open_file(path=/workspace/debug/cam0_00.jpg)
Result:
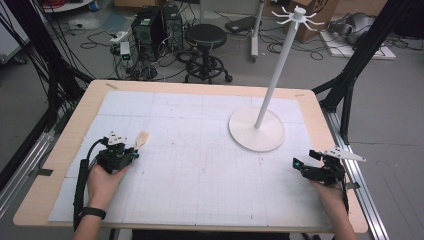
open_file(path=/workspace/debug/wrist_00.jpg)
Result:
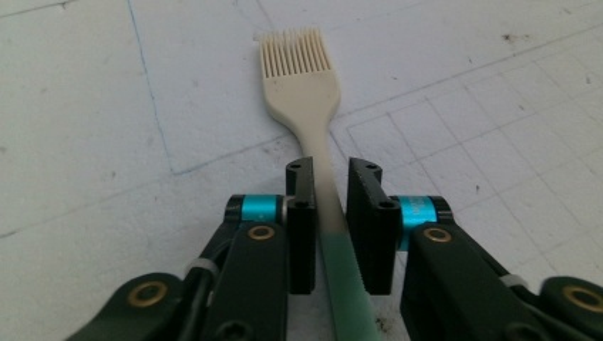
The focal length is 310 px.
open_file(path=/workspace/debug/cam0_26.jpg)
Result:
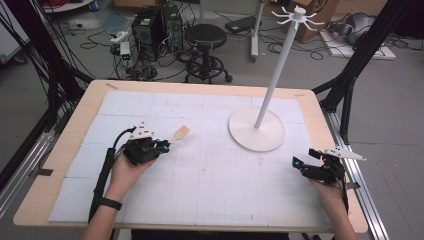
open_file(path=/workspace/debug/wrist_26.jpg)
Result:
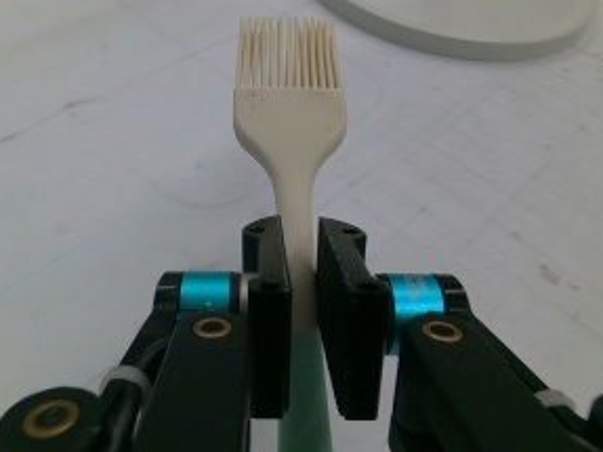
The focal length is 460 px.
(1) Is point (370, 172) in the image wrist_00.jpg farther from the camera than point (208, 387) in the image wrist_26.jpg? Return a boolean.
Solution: true
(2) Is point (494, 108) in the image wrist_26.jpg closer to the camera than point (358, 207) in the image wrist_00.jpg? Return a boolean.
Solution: false
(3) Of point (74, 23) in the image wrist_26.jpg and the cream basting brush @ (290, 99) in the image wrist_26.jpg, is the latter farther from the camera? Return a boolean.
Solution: false
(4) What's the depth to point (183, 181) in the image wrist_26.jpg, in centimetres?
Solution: 20.1 cm
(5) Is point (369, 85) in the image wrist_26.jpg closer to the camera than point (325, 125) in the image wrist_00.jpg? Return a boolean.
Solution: false
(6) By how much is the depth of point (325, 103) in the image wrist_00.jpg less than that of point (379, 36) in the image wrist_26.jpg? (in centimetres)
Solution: 17.2 cm
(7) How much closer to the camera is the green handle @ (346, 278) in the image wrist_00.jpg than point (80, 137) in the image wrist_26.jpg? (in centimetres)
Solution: 11.6 cm
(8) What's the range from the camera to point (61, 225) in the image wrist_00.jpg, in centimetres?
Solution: 10.8 cm
